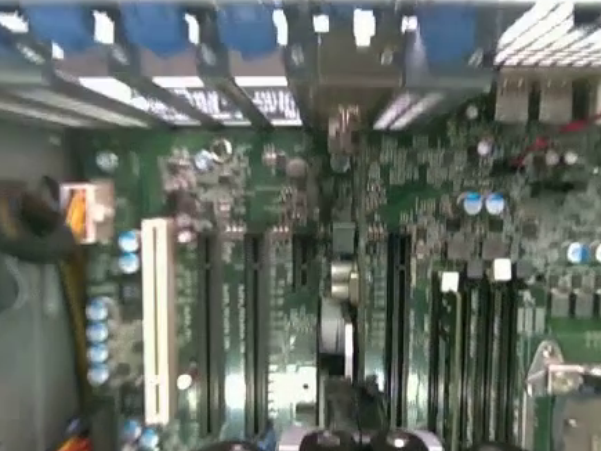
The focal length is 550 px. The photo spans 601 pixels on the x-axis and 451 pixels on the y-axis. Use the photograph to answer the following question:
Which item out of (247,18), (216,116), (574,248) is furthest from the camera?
(574,248)

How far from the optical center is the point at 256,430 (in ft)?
0.791

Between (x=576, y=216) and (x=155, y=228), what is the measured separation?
0.181 metres

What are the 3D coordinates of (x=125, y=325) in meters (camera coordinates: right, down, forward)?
(-0.077, 0.044, 0.242)

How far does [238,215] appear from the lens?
23.8cm

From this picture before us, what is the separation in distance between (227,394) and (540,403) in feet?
0.457

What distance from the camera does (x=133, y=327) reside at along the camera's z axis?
242 millimetres

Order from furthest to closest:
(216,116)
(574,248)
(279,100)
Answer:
(574,248)
(216,116)
(279,100)

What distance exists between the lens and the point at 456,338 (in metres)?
0.235

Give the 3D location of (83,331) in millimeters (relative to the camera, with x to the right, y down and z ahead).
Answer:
(-94, 46, 241)

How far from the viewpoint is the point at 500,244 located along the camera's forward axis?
9.07 inches

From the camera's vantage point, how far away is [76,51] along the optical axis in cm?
12.5

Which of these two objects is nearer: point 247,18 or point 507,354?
point 247,18

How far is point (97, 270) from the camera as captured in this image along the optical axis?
0.792ft

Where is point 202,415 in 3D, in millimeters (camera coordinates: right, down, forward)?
(-43, 84, 242)

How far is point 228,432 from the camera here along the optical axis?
0.242 metres

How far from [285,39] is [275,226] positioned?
122 millimetres

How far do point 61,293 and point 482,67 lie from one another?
0.636ft

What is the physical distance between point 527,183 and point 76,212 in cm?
18.5

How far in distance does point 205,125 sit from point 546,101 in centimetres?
13.8

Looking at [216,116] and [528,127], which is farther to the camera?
[528,127]

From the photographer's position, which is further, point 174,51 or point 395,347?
point 395,347

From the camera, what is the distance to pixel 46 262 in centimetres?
18.8
